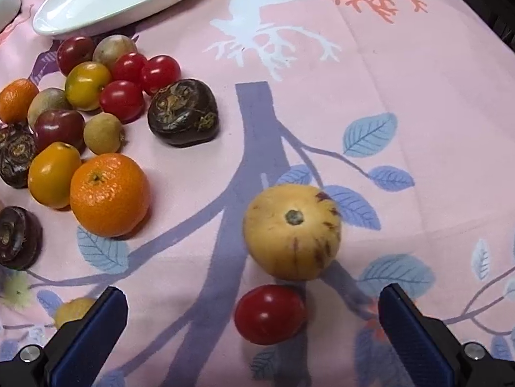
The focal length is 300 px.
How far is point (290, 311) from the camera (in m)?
0.123
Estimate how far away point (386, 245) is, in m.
0.152
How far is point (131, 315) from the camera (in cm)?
14.5
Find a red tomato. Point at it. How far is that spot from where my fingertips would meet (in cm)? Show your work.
Where the fingertips would meet: pixel (256, 285), depth ≈ 12.9 cm
Red tomato: pixel (270, 313), depth ≈ 12.2 cm
Forward = object depth - fingertip depth = 12.2 - 12.9 = -0.7 cm
Right of the fingertips ≈ 0.6 cm
Down from the fingertips ≈ 1.0 cm
Straight-line distance = √(forward² + right² + down²) = √((-0.7)² + 0.6² + 1.0²) = 1.4 cm
